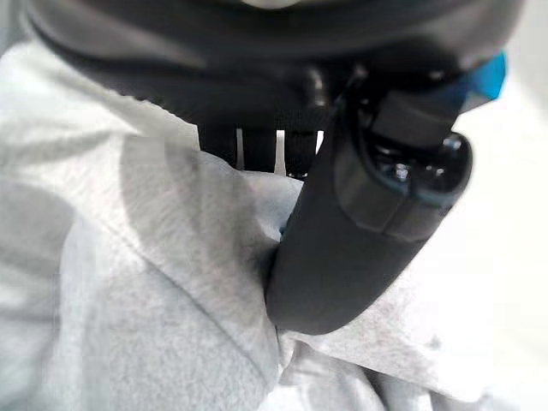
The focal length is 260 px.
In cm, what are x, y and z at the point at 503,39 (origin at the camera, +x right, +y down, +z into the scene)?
(4.0, -3.2, 4.7)

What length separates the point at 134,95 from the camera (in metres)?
0.07

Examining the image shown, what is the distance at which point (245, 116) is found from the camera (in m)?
0.07

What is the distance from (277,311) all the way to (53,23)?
7.4cm

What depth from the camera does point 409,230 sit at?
0.178 ft

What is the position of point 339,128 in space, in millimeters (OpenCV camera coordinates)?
(11, -18, 52)

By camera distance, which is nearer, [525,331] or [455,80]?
[455,80]

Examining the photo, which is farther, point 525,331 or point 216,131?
point 525,331

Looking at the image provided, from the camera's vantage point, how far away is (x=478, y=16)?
0.04 metres

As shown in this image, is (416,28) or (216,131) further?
(216,131)

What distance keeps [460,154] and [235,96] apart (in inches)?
2.01

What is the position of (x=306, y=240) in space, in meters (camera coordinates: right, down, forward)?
(0.005, 0.006, 0.066)

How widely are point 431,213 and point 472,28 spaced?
32 millimetres

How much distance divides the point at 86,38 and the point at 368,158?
0.182 feet

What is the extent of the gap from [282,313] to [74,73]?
0.13m

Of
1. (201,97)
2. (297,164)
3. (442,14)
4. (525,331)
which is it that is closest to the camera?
(442,14)

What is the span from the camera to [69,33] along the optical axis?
0.04 meters

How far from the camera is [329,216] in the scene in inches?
2.27

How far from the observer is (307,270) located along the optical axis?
0.07 m

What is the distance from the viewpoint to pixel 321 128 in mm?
77

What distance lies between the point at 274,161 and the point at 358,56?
0.225 ft

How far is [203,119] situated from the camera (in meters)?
0.08

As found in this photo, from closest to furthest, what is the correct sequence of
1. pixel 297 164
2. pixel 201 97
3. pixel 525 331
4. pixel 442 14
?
pixel 442 14, pixel 201 97, pixel 297 164, pixel 525 331
